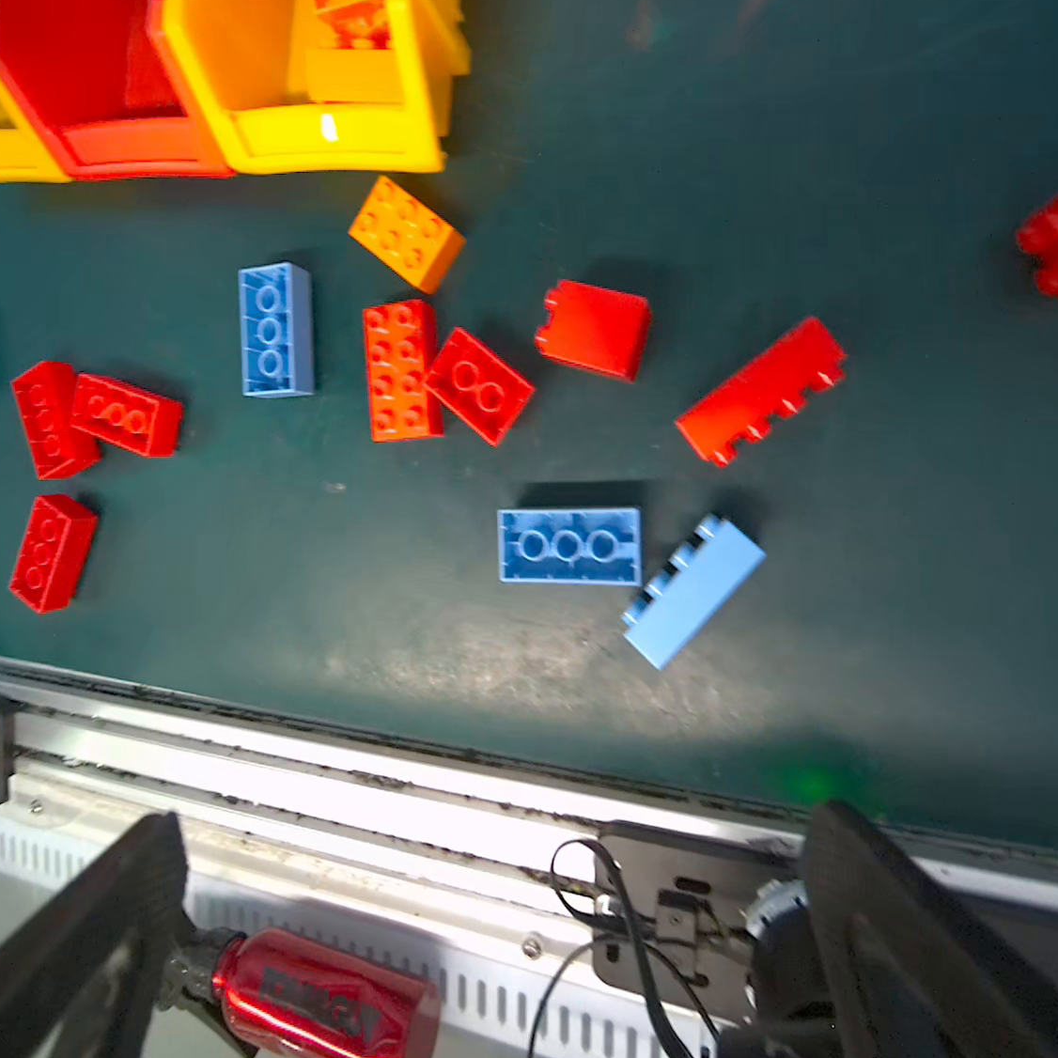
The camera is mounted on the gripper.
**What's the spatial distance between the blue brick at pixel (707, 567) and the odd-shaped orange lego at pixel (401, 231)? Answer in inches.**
Close to 8.1 inches.

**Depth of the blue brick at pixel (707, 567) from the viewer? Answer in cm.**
It's roughly 25.5 centimetres from the lens.

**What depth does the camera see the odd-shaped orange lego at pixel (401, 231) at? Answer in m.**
Roughly 0.312 metres.

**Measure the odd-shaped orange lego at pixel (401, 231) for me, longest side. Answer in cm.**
That's around 5.3 centimetres.

